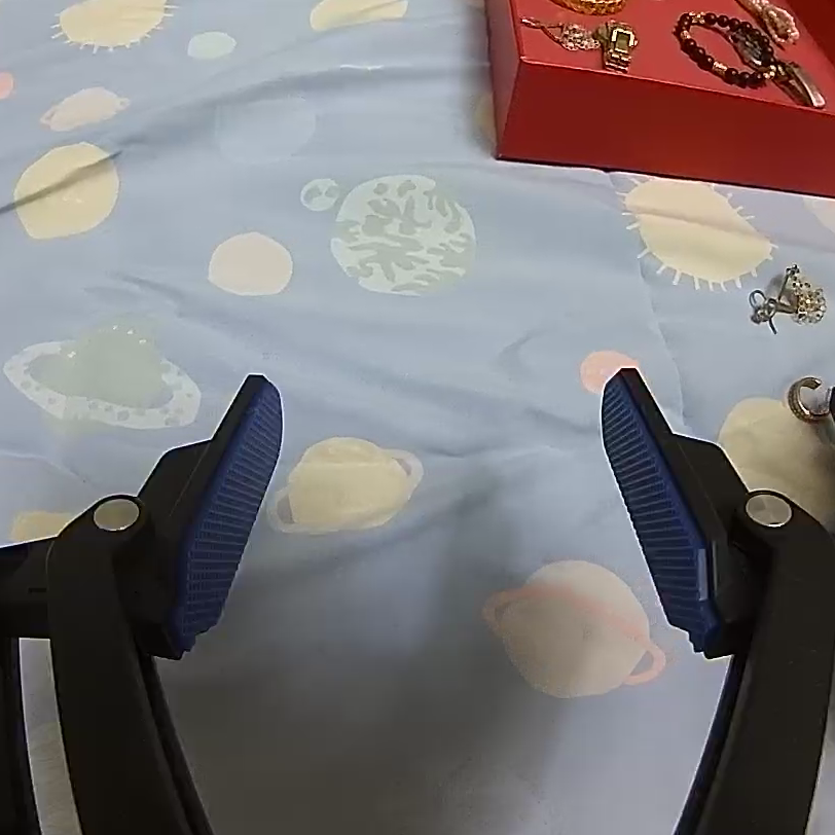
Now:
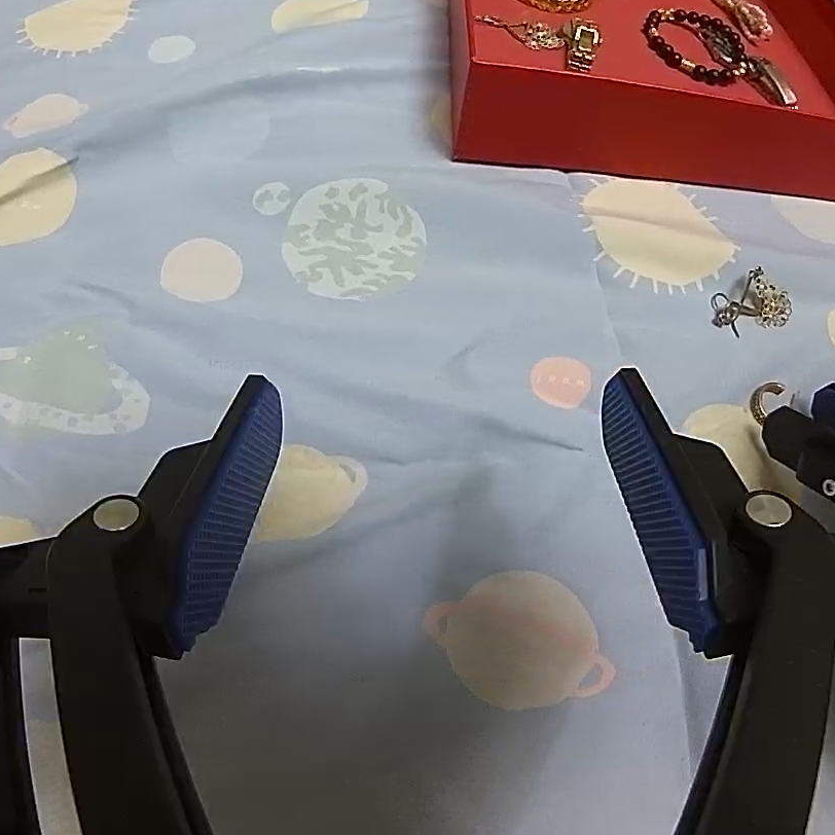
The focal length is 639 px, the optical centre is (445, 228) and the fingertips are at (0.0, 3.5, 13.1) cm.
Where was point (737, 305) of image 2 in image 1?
[774, 301]
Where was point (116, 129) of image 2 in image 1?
[158, 124]
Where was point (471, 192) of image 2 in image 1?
[517, 190]
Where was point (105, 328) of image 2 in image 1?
[154, 322]
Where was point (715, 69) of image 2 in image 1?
[746, 72]
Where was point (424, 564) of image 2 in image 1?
[480, 553]
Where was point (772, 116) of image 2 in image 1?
[802, 117]
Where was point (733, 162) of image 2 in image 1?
[766, 163]
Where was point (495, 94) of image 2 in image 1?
[536, 93]
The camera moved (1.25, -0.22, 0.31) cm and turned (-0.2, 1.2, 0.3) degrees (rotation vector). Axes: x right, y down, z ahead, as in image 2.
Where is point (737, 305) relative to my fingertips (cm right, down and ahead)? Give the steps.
In image 1: (774, 301)
Lens distortion: too large to triangulate
Estimated depth: about 22.2 cm
Right of the camera: about 11.0 cm
Down from the camera: about 2.9 cm
Offset = (right, down, depth) - fingertips = (11.0, 2.9, 22.2) - (0.0, 3.5, 13.1) = (11.0, -0.6, 9.1) cm
Between the fingers? no
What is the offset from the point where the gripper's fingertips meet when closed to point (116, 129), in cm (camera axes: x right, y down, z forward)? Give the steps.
In image 1: (158, 124)
Lens distortion: too large to triangulate
Estimated depth: about 23.8 cm
Right of the camera: about -13.6 cm
Down from the camera: about -4.1 cm
Offset = (right, down, depth) - fingertips = (-13.6, -4.1, 23.8) - (0.0, 3.5, 13.1) = (-13.6, -7.6, 10.7) cm
Between the fingers? no
